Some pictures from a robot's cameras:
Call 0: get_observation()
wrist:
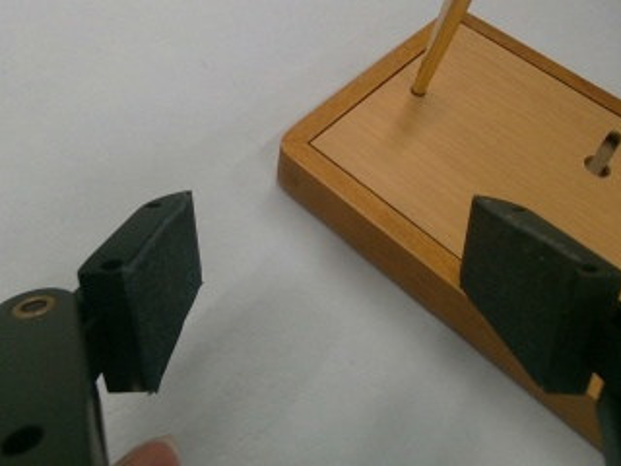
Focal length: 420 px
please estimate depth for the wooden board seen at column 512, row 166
Roughly 14.4 cm.
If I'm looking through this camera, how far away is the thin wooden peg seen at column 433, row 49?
Roughly 14.4 cm.
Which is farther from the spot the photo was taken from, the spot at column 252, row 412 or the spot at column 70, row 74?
The spot at column 70, row 74.
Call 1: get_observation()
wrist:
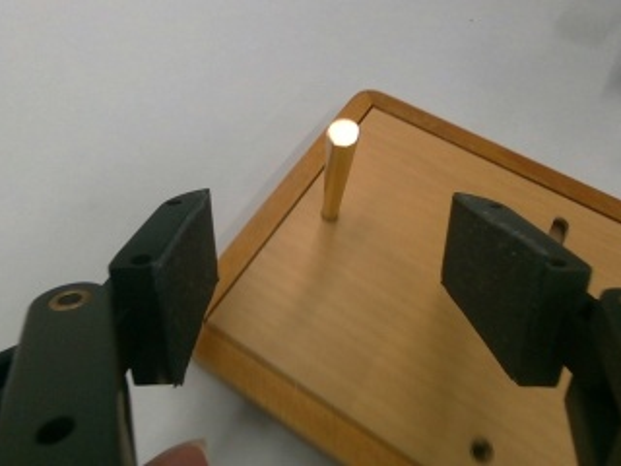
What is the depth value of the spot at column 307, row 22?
Roughly 21.9 cm.
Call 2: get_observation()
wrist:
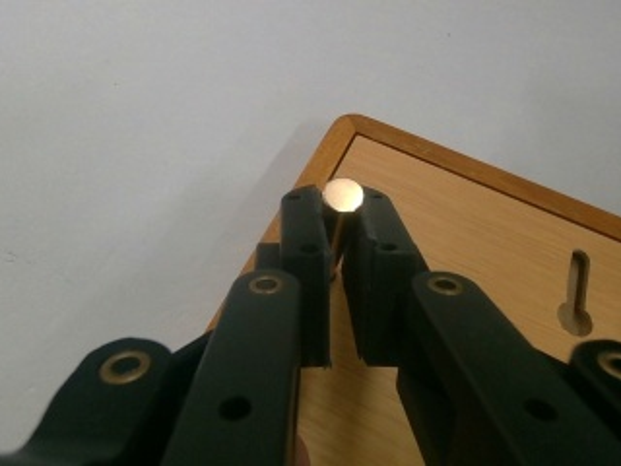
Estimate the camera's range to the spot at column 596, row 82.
Roughly 23.6 cm.
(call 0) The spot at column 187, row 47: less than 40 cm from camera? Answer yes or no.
Yes.
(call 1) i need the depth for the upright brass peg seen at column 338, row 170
Roughly 11.3 cm.
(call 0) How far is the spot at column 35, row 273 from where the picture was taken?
Roughly 12.6 cm.
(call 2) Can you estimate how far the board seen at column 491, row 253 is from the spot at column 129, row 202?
Roughly 11.5 cm.
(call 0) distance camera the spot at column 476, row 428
Roughly 12.2 cm.
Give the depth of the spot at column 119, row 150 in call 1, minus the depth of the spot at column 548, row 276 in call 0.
9.3 cm.
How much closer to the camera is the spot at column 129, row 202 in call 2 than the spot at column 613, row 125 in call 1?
6.3 cm.
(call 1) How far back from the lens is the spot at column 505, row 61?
Roughly 21.2 cm.
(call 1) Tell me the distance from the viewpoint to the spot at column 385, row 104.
Roughly 16.0 cm.
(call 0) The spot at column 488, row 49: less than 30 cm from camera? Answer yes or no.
Yes.
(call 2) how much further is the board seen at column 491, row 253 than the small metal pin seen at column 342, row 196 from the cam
Roughly 3.6 cm.
